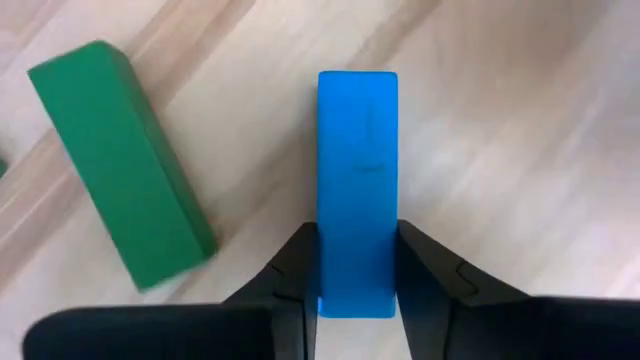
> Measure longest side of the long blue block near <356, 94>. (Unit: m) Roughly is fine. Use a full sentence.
Tip to tip, the long blue block near <356, 94> measures about 0.07 meters.
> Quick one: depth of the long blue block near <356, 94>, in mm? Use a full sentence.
The long blue block near <356, 94> sits 95 millimeters from the camera.
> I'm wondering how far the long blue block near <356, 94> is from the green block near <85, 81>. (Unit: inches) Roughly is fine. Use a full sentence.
Going straight from the green block near <85, 81> to the long blue block near <356, 94> covers 3 inches.
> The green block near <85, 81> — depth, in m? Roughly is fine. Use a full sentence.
Looking through the camera, the green block near <85, 81> is about 0.09 meters away.
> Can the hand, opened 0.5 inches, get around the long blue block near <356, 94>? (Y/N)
N
